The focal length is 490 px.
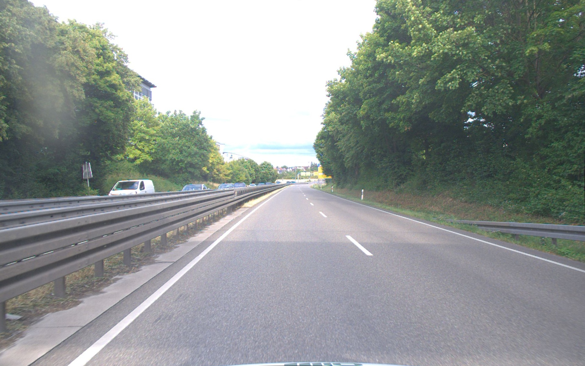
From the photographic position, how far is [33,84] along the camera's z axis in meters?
27.2

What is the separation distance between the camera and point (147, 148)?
73543 millimetres

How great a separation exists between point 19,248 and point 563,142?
1885 cm

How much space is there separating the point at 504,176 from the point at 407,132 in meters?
12.9

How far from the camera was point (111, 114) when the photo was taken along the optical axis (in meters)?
34.8

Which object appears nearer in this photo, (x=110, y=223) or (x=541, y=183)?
(x=110, y=223)

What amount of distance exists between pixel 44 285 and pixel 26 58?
1056 inches

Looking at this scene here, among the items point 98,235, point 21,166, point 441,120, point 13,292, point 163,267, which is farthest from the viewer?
point 21,166

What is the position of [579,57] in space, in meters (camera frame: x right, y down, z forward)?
(9.92, -4.12, 17.33)

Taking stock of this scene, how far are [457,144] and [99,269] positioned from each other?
27211 mm

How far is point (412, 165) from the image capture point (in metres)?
47.1

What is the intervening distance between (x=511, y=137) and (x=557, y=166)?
5618mm

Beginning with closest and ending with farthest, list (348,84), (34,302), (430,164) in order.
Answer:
1. (34,302)
2. (430,164)
3. (348,84)

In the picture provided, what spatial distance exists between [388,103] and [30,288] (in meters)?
31.6

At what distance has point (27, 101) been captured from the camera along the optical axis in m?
26.9

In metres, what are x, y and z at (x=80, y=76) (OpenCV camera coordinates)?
(-12.52, -5.69, 28.48)

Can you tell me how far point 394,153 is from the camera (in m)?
46.8

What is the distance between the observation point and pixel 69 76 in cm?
2978

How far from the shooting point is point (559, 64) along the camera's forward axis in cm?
2095

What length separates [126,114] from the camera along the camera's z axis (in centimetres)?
4306

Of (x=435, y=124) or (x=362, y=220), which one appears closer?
(x=362, y=220)

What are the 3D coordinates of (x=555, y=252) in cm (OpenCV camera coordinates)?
(590, 157, 1124)

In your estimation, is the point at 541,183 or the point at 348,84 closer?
the point at 541,183
